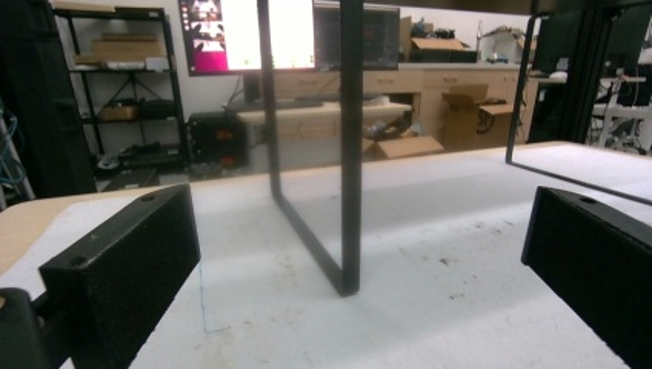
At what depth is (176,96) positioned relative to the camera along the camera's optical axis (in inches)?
100.72

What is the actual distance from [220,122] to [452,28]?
7.643 feet

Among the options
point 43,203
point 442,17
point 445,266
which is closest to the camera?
point 445,266

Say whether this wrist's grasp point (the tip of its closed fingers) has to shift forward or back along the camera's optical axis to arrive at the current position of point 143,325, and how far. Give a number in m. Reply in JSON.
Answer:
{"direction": "back", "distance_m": 0.044}

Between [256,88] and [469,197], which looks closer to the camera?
[469,197]

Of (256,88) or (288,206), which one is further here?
(256,88)

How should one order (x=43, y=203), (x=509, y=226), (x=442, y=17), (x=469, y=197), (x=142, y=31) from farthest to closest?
(x=442, y=17)
(x=142, y=31)
(x=43, y=203)
(x=469, y=197)
(x=509, y=226)

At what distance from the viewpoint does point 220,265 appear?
0.245 metres

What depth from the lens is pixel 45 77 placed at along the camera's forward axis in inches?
65.71

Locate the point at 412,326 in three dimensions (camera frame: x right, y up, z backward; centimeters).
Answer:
(4.8, -7.9, -18.6)

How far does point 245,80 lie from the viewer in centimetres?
163.5

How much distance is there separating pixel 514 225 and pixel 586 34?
1370 mm

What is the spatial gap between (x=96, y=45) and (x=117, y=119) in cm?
53.4

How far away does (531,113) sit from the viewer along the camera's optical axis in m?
3.036

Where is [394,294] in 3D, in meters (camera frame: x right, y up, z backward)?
(0.043, -0.069, -0.212)

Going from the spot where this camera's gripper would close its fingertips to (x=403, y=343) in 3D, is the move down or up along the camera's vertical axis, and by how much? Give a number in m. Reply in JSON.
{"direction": "down", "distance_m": 0.076}

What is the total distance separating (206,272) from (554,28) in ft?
7.770

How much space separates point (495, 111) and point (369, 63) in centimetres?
136.0

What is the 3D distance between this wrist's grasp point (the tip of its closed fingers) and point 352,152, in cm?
6.6

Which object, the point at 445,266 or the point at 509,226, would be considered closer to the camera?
the point at 445,266

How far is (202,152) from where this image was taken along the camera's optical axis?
2622 millimetres

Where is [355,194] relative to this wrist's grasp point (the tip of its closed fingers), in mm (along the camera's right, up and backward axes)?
(7, 2, -70)

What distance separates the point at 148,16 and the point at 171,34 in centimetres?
18.5

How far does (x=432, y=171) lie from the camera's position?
46.1 centimetres

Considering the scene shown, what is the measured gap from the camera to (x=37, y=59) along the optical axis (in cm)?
164.1

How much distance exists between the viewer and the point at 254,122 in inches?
50.80

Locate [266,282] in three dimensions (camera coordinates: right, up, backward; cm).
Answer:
(-4.0, -6.6, -22.6)
